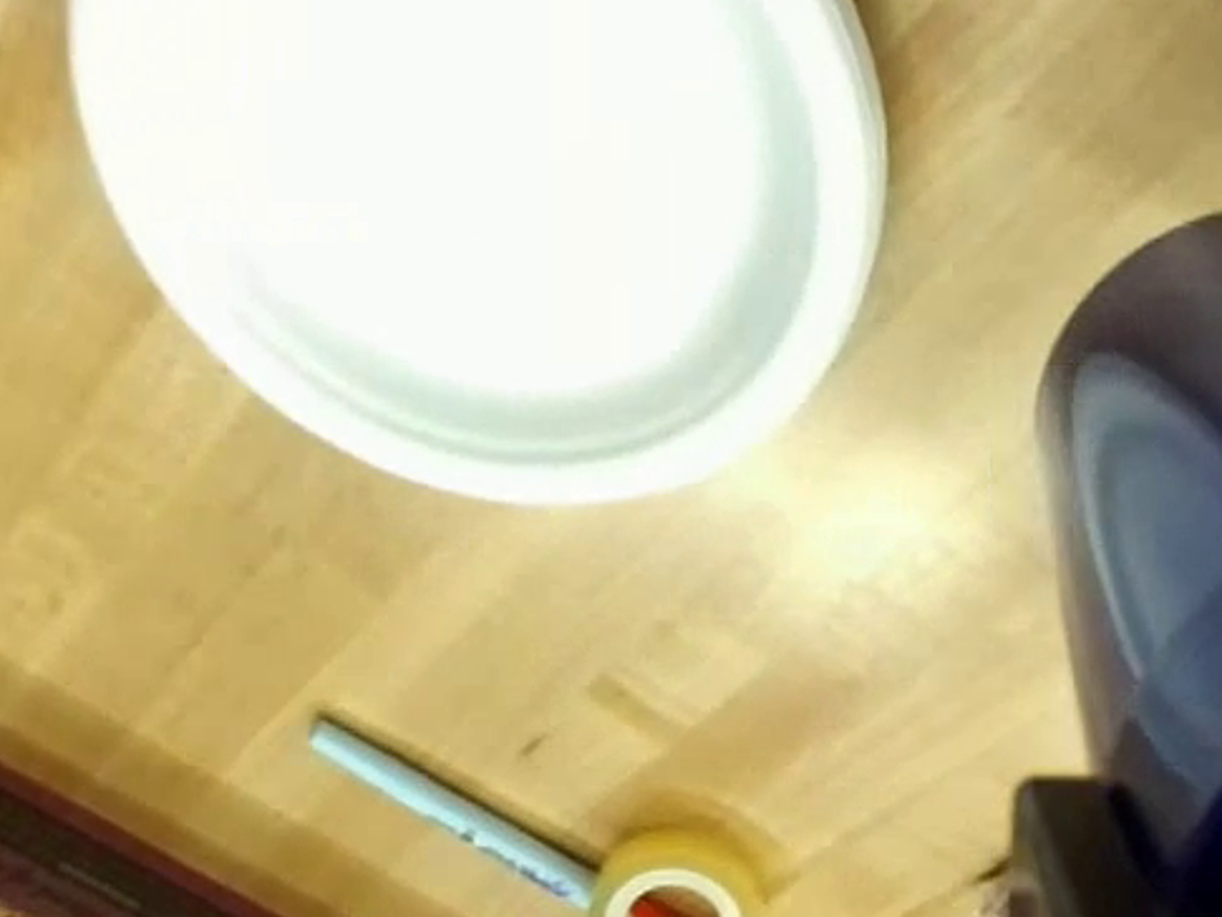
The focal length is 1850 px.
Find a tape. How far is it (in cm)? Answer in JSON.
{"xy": [661, 860], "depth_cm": 47.8}
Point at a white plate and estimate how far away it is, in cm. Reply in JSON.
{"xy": [482, 84], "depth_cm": 34.1}
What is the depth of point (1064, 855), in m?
0.152
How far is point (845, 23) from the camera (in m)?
0.312
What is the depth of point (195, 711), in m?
0.493
